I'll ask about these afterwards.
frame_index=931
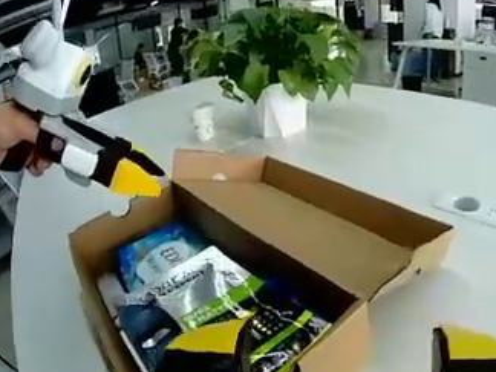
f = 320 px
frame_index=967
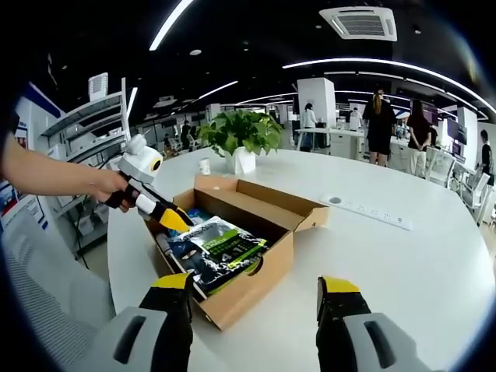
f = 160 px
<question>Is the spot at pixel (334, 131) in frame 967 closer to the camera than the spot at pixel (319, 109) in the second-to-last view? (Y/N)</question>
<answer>N</answer>
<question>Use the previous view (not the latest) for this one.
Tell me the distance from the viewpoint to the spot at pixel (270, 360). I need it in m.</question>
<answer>0.188</answer>
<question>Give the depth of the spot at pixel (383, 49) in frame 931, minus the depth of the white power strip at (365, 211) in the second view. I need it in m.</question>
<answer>4.488</answer>
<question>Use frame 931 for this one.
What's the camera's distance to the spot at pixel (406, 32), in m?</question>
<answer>4.661</answer>
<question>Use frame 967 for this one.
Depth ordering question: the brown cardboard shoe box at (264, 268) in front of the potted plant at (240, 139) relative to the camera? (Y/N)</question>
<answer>Y</answer>
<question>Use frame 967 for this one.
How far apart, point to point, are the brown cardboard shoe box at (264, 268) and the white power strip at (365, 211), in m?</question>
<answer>0.358</answer>
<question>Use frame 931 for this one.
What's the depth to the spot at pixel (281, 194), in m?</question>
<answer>0.448</answer>
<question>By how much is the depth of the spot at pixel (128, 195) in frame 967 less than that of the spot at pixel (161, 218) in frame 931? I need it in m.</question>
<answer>0.173</answer>
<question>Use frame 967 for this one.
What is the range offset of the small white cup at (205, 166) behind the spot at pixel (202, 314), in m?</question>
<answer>0.619</answer>
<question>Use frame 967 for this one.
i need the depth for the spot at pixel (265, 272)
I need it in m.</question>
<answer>0.187</answer>
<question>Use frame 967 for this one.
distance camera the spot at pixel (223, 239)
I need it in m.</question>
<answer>0.254</answer>
